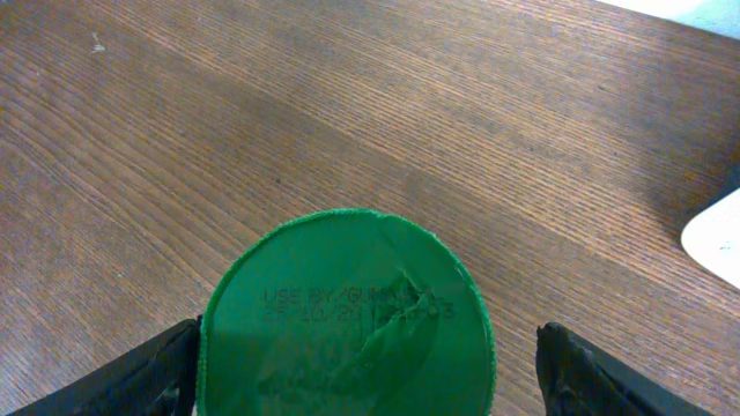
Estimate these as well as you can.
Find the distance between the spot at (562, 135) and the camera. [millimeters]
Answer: 188 millimeters
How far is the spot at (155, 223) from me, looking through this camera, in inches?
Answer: 7.7 inches
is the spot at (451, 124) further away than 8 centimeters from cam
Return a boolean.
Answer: True
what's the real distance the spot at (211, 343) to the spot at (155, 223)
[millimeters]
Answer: 136 millimeters
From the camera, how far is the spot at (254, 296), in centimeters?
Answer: 8.6 centimeters
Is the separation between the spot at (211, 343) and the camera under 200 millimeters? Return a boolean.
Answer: True
